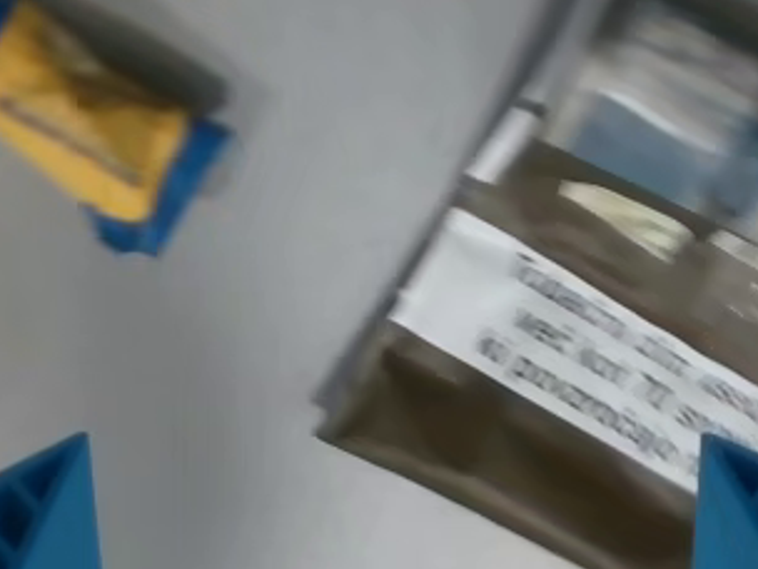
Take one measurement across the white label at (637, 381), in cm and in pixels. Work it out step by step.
Physical size: about 3.4 cm
Endpoints: (603, 440), (666, 332)
Size in the image = sqrt((666 - 603)^2 + (440 - 332)^2) = 125 px
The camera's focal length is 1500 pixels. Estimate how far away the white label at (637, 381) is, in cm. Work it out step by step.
Distance from the camera = focal length * physical size / size in the image = 1500 * 3.4 / 125 = 40.8 cm
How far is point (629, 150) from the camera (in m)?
0.363
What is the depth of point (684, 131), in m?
0.358
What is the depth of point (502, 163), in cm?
38.4
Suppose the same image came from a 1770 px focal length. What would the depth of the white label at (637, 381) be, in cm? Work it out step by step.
Distance from the camera = focal length * physical size / size in the image = 1770 * 3.4 / 125 = 48.1 cm
